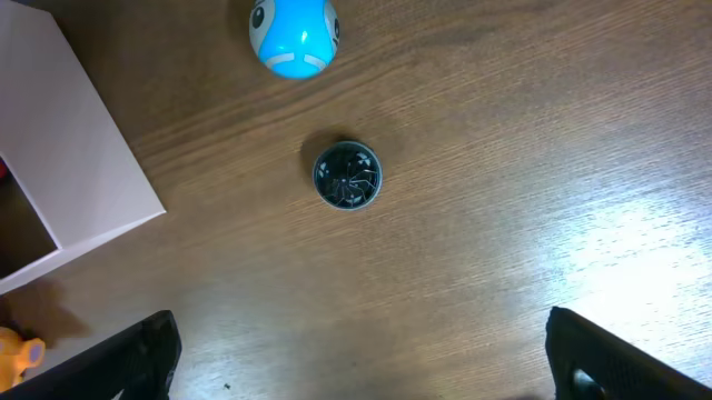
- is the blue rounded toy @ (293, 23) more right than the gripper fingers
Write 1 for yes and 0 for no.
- 0
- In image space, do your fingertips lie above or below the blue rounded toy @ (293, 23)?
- below
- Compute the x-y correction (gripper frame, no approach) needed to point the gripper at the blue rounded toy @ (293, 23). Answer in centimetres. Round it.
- left 4 cm, up 8 cm
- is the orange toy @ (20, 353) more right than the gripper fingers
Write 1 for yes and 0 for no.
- 0
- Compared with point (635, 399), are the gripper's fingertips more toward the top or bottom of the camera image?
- top
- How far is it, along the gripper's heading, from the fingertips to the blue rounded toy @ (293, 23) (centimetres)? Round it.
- approximately 17 cm
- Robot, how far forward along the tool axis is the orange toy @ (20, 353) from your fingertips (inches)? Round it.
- approximately 7 in
